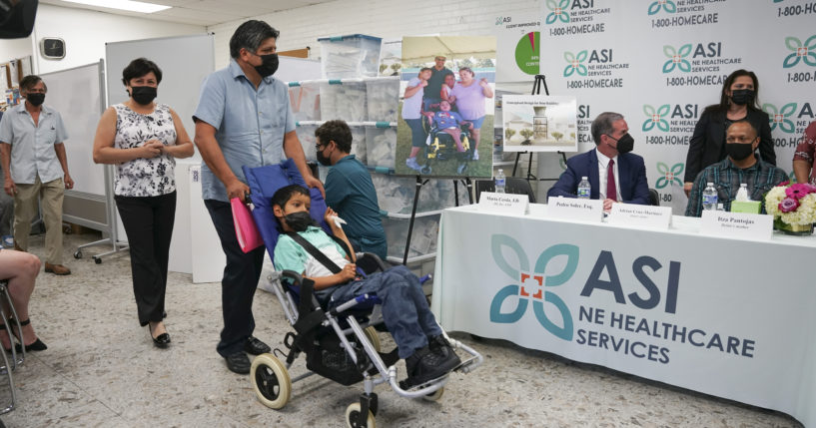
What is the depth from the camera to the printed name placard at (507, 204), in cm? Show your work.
Edges: (478, 200), (528, 205)
True size parallel to the image plane ≈ 27.8 cm
Size in the image = √((528 − 478)² + (205 − 200)²) = 50 px
Focal length ≈ 550 px
Distance from the camera = focal length × true size ÷ size in the image = 550 × 27.8 ÷ 50 = 305.8 cm
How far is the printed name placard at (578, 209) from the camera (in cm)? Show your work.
Edges: (547, 206), (603, 211)
True size parallel to the image plane ≈ 29.0 cm
Size in the image = √((603 − 547)² + (211 − 206)²) = 56 px
Distance from the camera = focal length × true size ÷ size in the image = 550 × 29.0 ÷ 56 = 284.8 cm
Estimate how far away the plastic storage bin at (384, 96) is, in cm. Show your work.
Edges: (382, 77), (382, 121)
True size parallel to the image plane ≈ 33.3 cm
Size in the image = 121 − 77 = 44 px
Distance from the camera = focal length × true size ÷ size in the image = 550 × 33.3 ÷ 44 = 416.2 cm
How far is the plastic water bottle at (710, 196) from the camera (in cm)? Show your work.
Edges: (710, 182), (710, 210)
True size parallel to the image plane ≈ 13.9 cm
Size in the image = 210 − 182 = 28 px
Distance from the camera = focal length × true size ÷ size in the image = 550 × 13.9 ÷ 28 = 273.0 cm
